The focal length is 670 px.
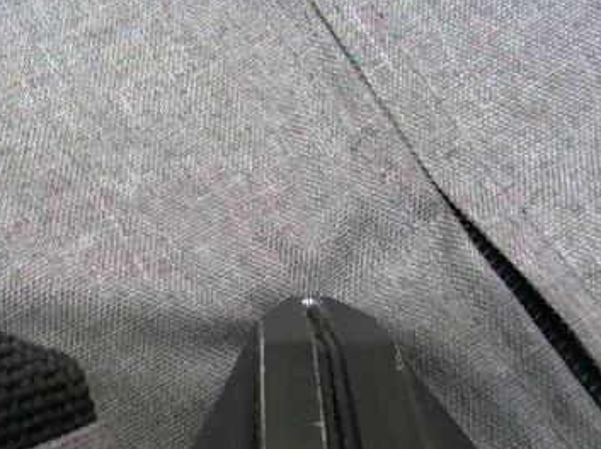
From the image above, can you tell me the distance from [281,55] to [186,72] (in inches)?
0.62

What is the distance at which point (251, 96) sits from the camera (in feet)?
0.358

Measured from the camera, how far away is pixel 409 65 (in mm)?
110

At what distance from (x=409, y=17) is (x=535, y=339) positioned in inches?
2.15

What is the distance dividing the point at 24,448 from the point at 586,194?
85 millimetres

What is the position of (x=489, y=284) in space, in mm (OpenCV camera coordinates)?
(27, 9, 99)

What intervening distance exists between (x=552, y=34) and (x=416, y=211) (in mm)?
38

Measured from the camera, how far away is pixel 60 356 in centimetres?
7.1

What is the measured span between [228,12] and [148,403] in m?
0.065

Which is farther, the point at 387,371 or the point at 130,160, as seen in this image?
the point at 130,160

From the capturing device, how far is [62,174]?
0.335 ft

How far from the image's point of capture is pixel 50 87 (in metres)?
0.107

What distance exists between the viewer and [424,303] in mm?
100

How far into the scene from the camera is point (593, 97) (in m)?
0.109

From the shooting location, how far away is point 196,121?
0.108 m

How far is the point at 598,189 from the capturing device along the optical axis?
10.4 cm

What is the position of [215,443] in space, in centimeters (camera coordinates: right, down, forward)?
(-0.9, 2.2, 6.6)

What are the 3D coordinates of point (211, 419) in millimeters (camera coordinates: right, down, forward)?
(-9, 21, 69)

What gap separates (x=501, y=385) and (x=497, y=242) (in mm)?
21

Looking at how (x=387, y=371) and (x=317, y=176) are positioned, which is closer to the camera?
(x=387, y=371)
